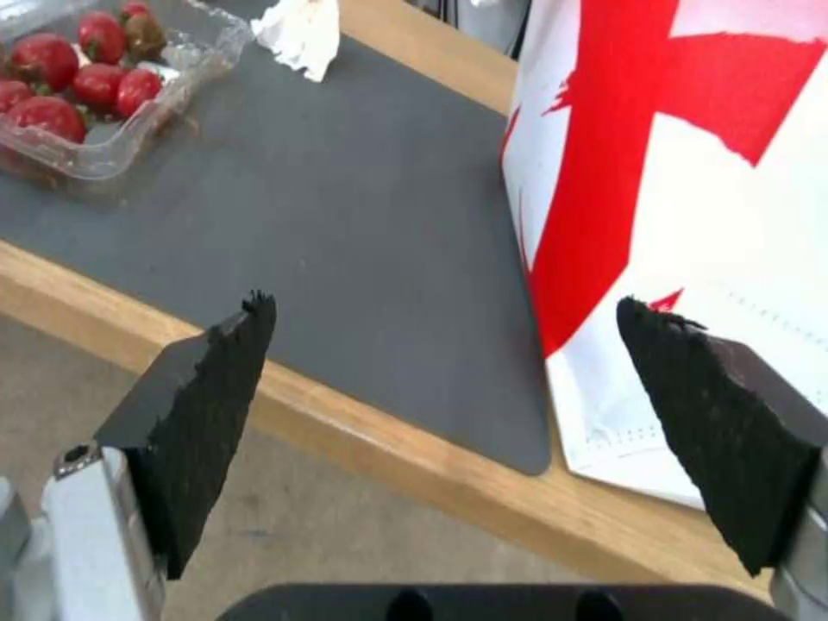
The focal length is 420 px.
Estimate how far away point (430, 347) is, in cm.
24.8
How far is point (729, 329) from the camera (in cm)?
17.9
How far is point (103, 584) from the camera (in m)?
0.055
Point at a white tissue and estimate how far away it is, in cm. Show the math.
Pixel: (297, 28)
Edge pixels: (258, 41), (338, 41)
Apparent size = 338 - 258 = 80 px
True size ≈ 7.7 cm
Distance from the camera = focal length * true size / apparent size = 420 * 7.7 / 80 = 40.4 cm
